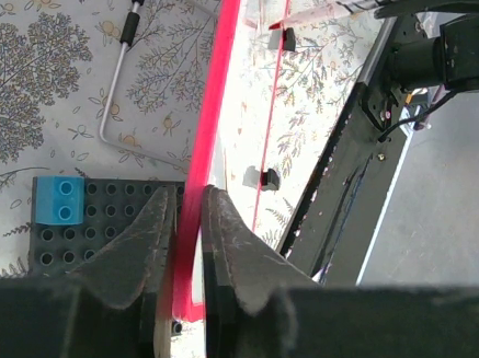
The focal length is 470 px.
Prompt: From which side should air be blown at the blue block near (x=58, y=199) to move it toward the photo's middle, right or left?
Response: Left

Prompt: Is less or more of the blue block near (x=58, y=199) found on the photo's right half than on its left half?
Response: Less

